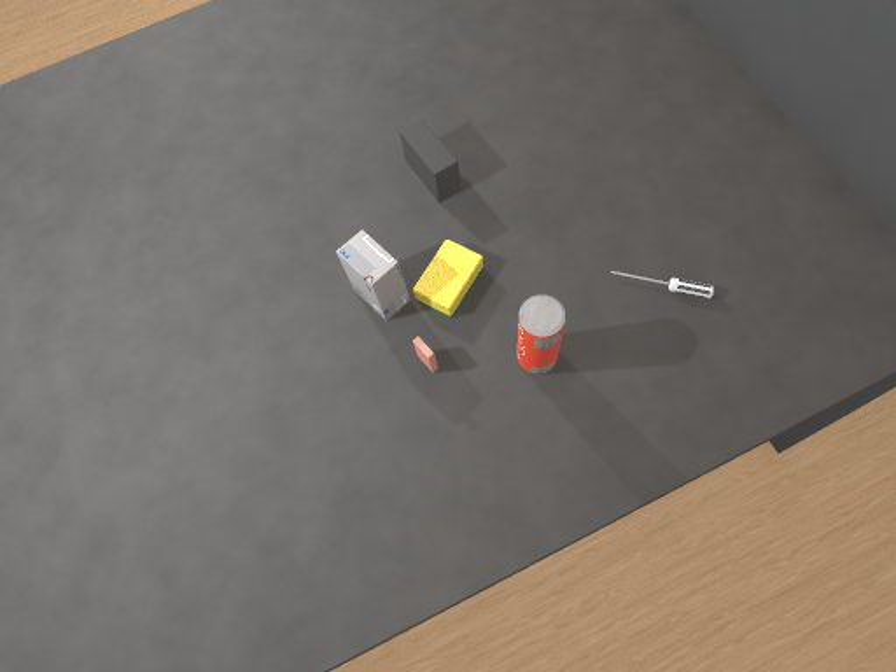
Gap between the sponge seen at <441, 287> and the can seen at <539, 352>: 4 inches
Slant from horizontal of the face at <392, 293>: 90°
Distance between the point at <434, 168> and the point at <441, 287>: 7 inches
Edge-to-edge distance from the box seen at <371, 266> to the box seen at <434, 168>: 5 inches
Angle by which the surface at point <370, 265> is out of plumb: 89°
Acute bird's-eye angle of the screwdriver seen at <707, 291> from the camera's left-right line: 16°
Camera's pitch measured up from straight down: 23°
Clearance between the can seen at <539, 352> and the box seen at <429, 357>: 4 inches
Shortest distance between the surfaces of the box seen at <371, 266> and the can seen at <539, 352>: 7 inches
